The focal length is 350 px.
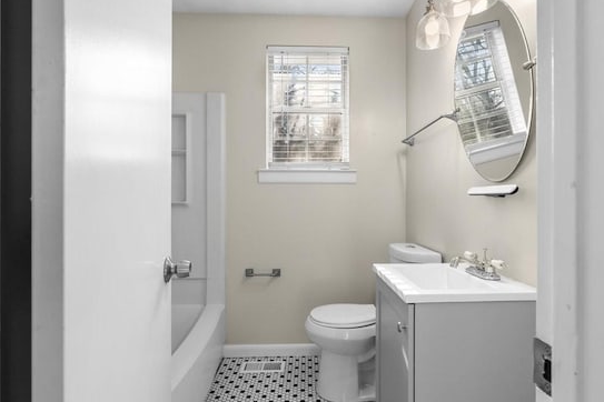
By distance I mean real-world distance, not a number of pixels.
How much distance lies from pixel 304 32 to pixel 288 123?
66 cm

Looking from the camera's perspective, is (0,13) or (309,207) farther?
(309,207)

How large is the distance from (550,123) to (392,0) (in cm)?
227

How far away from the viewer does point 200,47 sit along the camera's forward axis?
2.52 metres

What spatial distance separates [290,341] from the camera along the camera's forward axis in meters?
2.54

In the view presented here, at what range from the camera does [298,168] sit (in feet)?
8.29

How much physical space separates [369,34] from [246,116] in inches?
42.0

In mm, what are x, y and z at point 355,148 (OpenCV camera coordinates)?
(389, -383, 2523)

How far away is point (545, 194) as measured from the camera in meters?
0.42

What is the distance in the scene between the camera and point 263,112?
2527 mm

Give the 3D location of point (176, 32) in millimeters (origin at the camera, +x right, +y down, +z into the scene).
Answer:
(-888, -1197, 2507)

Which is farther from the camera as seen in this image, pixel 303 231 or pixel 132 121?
pixel 303 231

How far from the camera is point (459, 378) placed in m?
1.11

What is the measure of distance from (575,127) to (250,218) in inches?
89.7

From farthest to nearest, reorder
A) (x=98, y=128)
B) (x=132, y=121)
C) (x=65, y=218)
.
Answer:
1. (x=132, y=121)
2. (x=98, y=128)
3. (x=65, y=218)

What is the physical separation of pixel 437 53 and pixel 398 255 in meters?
1.19

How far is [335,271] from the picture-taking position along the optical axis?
8.27 feet

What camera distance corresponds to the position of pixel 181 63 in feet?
8.31

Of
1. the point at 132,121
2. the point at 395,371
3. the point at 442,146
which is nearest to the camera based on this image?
the point at 132,121

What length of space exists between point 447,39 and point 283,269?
175 centimetres

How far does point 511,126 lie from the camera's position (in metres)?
1.30

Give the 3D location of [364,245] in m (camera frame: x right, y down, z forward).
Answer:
(0.45, 0.32, 2.53)
